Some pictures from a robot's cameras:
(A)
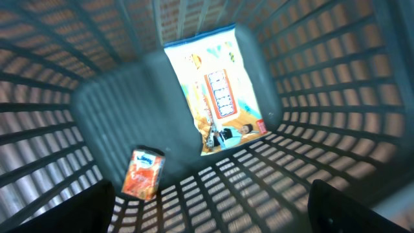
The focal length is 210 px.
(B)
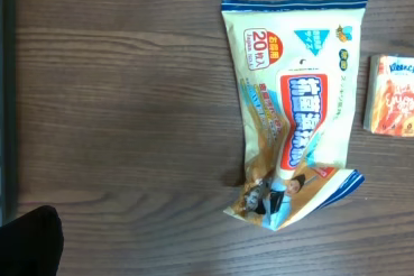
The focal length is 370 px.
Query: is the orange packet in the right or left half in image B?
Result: right
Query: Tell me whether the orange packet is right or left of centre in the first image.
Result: left
